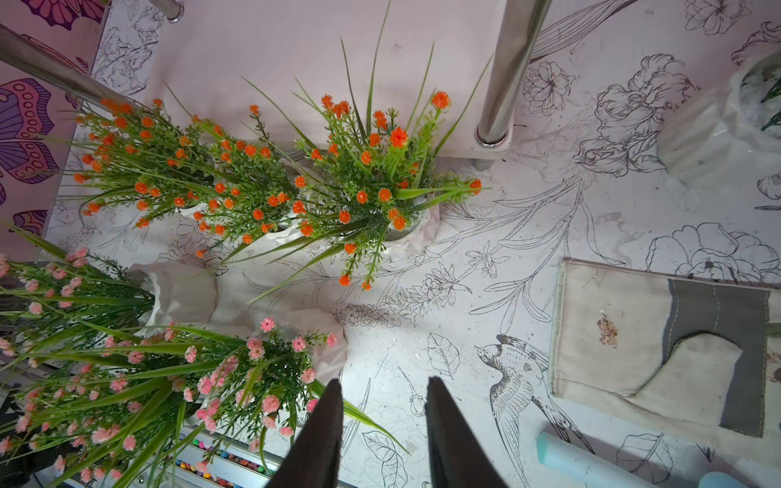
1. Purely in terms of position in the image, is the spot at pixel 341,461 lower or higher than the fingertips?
lower
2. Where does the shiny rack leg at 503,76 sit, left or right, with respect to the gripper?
right
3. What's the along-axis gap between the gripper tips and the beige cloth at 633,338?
13.6 centimetres
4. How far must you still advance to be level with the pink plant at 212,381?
6.9 centimetres
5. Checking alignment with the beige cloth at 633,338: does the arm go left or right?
right
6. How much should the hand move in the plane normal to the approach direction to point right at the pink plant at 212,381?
left: 12.2 centimetres, down: 8.3 centimetres
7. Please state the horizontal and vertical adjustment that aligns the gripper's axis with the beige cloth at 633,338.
right: 24.0 centimetres, down: 11.0 centimetres
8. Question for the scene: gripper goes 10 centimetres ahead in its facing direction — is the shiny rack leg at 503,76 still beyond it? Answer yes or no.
yes
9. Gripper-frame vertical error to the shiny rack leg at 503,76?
up: 9.7 centimetres
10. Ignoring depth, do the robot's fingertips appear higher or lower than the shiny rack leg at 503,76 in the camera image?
lower
